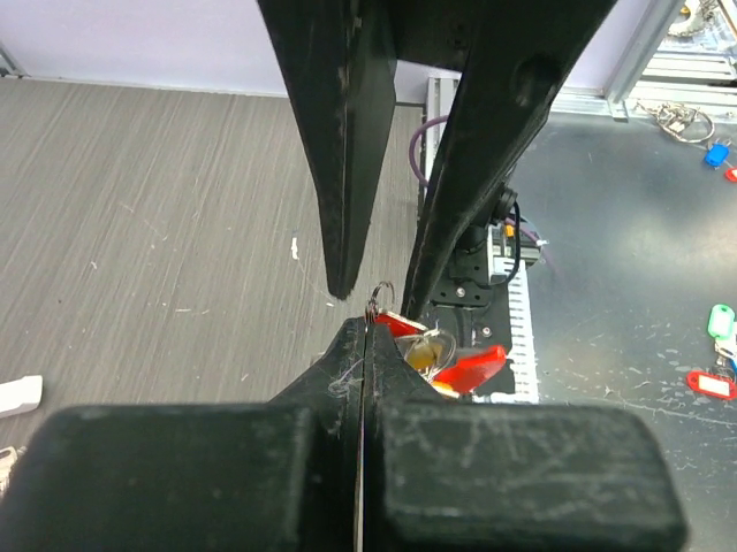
Prompt: Is pixel (127,482) nearer than 13 mm to the camera or not?
Response: no

Prompt: How far is pixel (54,35) from where the picture was taken? (Unit: millimeters)
Response: 702 mm

Prompt: What distance is pixel (143,380) from the camera at? (Unit: millimeters)
Response: 478 mm

Prompt: Pixel (716,423) is how far from the camera? (Unit: millimeters)
Response: 459 mm

Prompt: What's the range from the camera to pixel (660,383)? (Unit: millimeters)
Response: 480 mm

Prompt: What's the distance to pixel (221,282) from the camera position? (Unit: millimeters)
Response: 538 mm

Prompt: I want to know how far pixel (54,35) is from pixel (660,383). (Unit: millimeters)
Response: 973 mm

Prompt: Pixel (27,343): more than 900 mm from the lens or not?
Response: no

